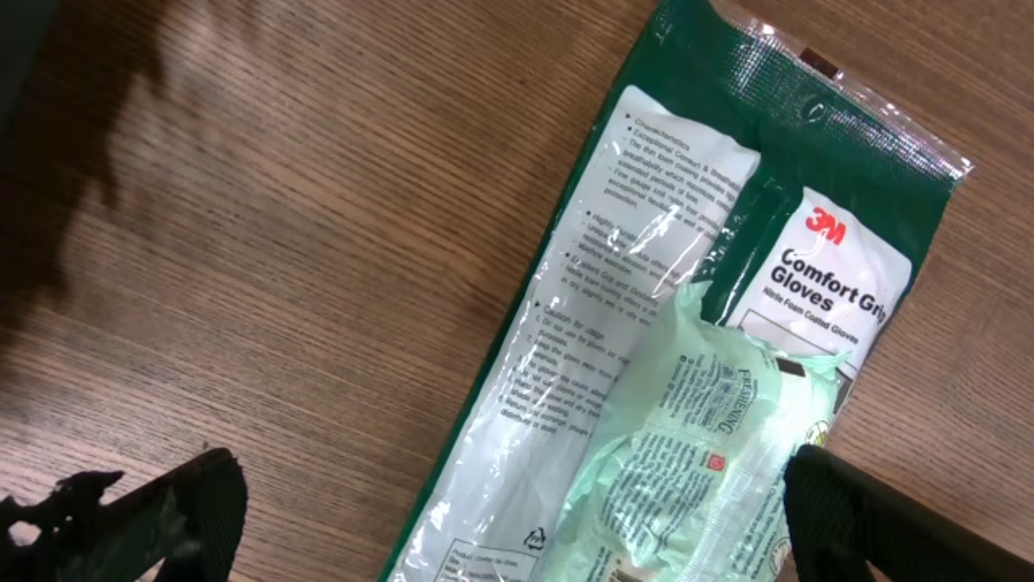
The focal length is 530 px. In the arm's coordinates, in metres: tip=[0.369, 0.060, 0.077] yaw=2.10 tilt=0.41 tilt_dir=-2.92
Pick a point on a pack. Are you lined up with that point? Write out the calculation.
Pack: pixel (648, 243)
Where the gripper would land: (483, 373)
Error right in the image ≈ 0.057 m
Error up in the image ≈ 0.046 m
Image right, in the arm's axes = (cos(yaw), sin(yaw)) = (cos(2.10), sin(2.10)) = (-0.505, 0.863)
Image up, in the arm's axes = (-sin(yaw), cos(yaw)) = (-0.863, -0.505)
Move = error right × image right + error up × image up = 0.057 × (-0.505, 0.863) + 0.046 × (-0.863, -0.505) = (-0.068, 0.026) m
Target = tip + move = (0.369, 0.060) + (-0.068, 0.026) = (0.301, 0.086) m
Distance to move = √((-0.068)² + 0.026²) = 0.073 m
Lined up (within 0.02 m)? 0.073 ≥ 0.02, so no
